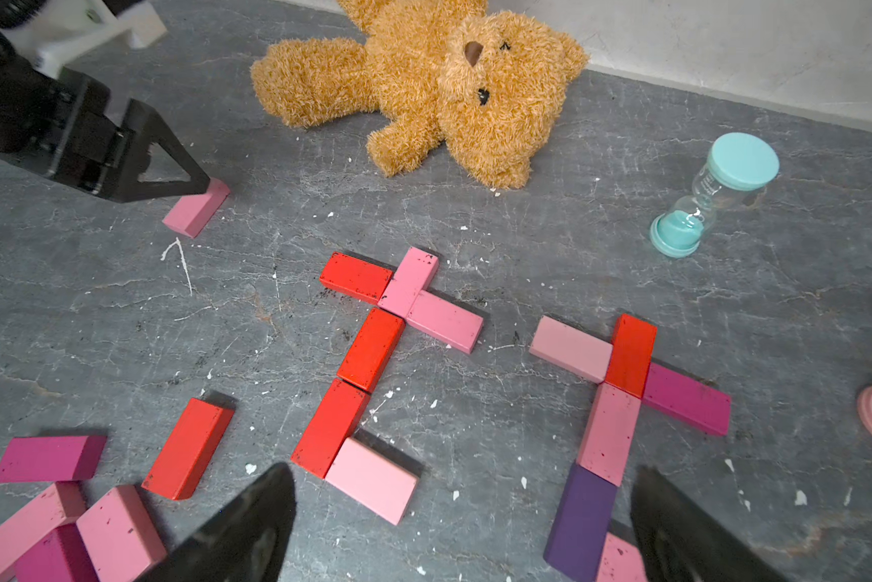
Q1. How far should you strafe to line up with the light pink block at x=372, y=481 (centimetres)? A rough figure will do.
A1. left 7

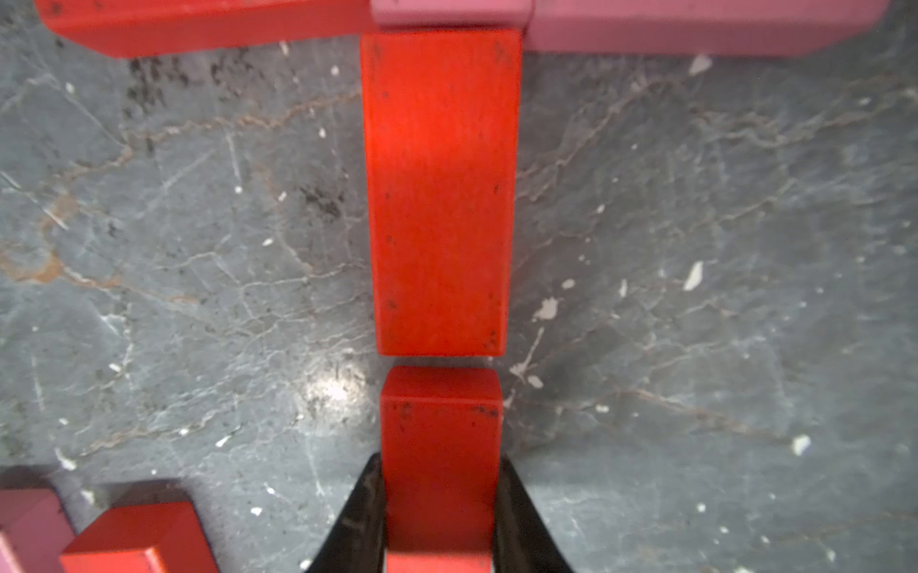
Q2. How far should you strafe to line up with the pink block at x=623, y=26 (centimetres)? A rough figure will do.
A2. right 3

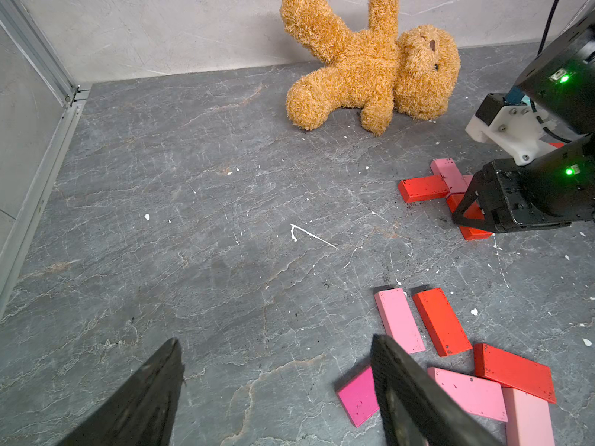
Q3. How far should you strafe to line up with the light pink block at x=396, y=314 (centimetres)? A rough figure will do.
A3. right 13

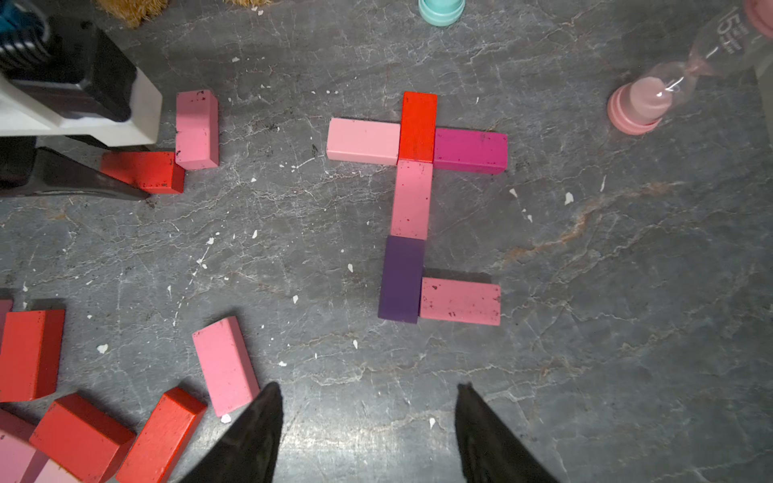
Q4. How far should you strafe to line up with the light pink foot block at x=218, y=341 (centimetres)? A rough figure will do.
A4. left 12

